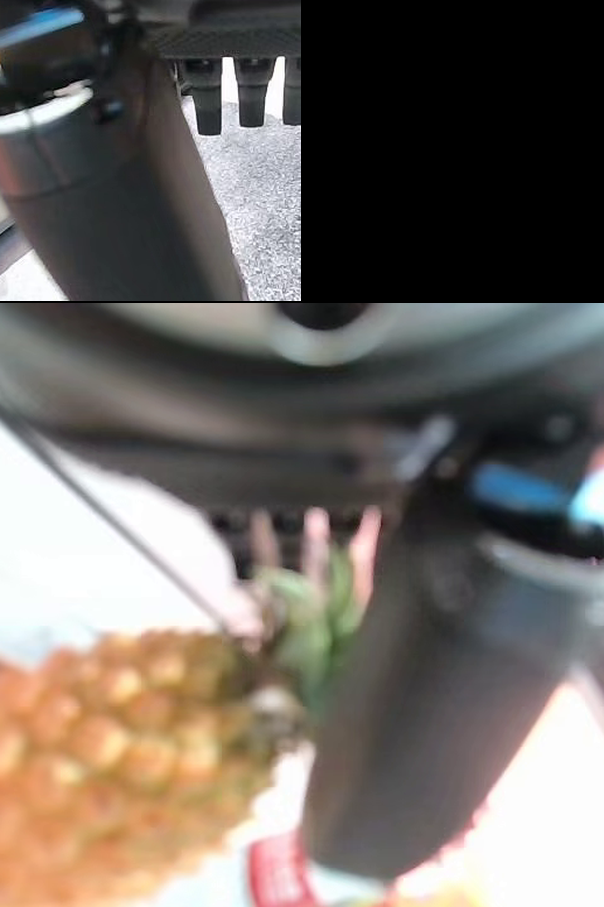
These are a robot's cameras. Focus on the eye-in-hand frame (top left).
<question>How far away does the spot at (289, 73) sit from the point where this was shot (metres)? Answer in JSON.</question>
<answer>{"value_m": 0.108}</answer>
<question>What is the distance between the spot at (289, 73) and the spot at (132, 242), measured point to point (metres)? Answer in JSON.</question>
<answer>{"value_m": 0.076}</answer>
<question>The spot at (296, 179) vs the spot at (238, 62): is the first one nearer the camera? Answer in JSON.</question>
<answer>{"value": false}</answer>
